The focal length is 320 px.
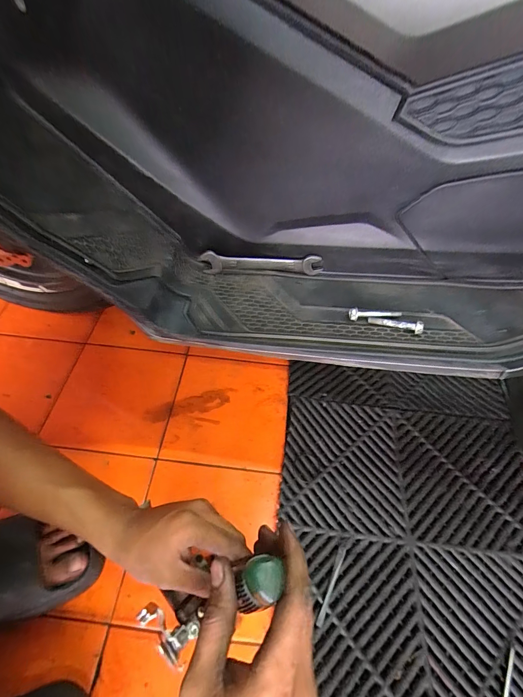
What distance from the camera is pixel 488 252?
284 mm

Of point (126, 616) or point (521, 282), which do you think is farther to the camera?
point (126, 616)

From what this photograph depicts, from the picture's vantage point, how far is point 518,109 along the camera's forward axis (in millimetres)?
220

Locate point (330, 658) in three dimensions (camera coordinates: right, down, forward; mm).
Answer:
(83, 369, 384)

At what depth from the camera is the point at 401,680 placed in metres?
0.378

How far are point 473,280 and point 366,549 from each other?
0.381 meters

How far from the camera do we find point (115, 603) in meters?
0.409

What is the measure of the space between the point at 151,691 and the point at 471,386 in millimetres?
657

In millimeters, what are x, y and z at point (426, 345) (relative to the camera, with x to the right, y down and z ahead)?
(142, -2, 277)

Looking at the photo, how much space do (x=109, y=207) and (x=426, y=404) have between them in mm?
574

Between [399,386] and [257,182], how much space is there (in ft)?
1.529

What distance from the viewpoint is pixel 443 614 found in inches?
16.45

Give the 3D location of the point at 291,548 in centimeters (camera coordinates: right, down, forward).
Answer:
(2.0, 13.2, 21.2)

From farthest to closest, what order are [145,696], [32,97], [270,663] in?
[145,696] > [32,97] > [270,663]

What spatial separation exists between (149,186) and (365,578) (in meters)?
0.537

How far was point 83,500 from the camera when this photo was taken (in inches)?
12.31

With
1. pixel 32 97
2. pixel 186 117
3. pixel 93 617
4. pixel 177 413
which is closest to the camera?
pixel 32 97

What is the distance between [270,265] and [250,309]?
0.055 meters

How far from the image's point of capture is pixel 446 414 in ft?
1.883

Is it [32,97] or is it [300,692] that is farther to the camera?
[32,97]

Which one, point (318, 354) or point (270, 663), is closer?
point (270, 663)

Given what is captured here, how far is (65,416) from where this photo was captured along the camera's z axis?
554mm

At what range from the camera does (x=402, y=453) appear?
0.535 m
